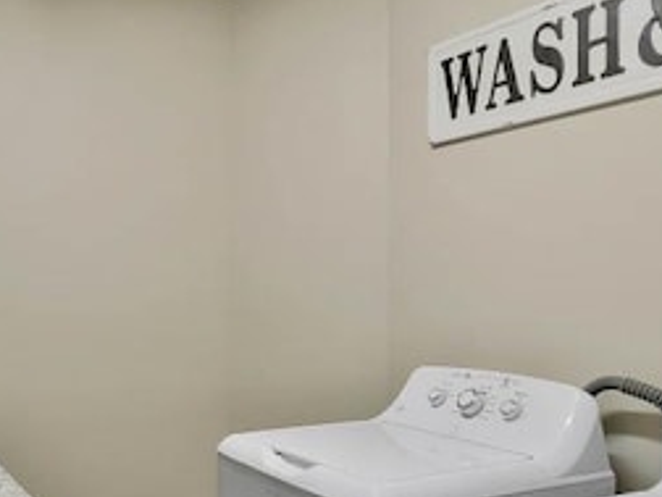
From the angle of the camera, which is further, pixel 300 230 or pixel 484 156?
pixel 300 230

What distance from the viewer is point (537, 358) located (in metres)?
2.08

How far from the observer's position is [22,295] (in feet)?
8.17

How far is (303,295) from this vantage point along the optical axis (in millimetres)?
2766

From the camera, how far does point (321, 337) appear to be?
2.72m

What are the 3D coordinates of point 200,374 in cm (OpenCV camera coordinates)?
(-49, 47, 281)

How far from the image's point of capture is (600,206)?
1950mm

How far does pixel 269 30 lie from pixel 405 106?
638 millimetres

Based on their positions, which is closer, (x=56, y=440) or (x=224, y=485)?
(x=224, y=485)

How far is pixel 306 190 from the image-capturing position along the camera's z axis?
279cm

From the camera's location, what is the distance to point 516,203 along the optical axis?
2.17 m

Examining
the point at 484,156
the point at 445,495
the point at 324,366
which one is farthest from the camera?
the point at 324,366

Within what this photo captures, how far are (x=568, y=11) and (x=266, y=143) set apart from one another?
3.88 feet

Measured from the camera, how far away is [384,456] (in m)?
1.73

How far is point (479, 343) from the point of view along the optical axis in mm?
2255

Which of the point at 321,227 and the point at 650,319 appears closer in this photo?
the point at 650,319

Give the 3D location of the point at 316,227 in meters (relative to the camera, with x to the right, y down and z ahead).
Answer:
(-0.06, -0.07, 2.76)

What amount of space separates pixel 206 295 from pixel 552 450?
149 centimetres

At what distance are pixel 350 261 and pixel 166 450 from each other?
3.12 ft

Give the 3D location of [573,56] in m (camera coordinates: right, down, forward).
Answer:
(0.58, -0.46, 2.02)

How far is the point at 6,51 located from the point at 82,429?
51.1 inches

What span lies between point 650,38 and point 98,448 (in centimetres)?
204

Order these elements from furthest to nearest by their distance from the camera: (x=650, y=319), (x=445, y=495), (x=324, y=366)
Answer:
(x=324, y=366)
(x=650, y=319)
(x=445, y=495)
